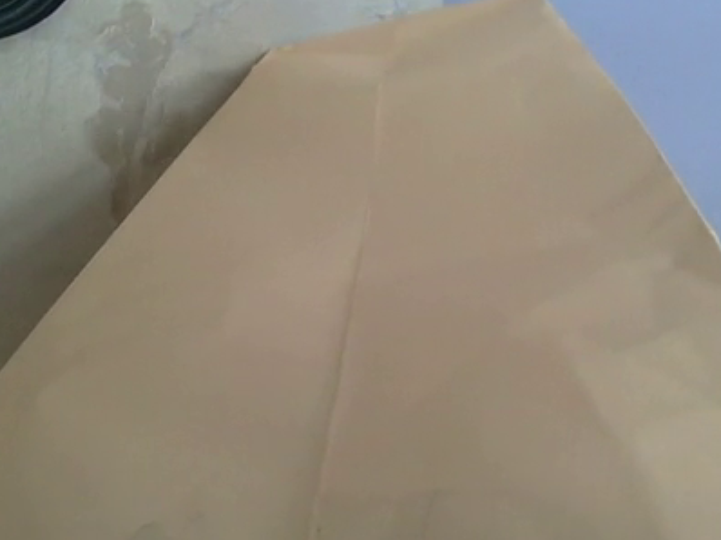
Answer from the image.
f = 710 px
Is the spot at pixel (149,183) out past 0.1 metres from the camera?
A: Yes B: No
A
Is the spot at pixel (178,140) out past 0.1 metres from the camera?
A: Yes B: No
A
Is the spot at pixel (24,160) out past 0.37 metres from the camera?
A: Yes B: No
B
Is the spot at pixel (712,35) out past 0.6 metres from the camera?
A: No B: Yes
A
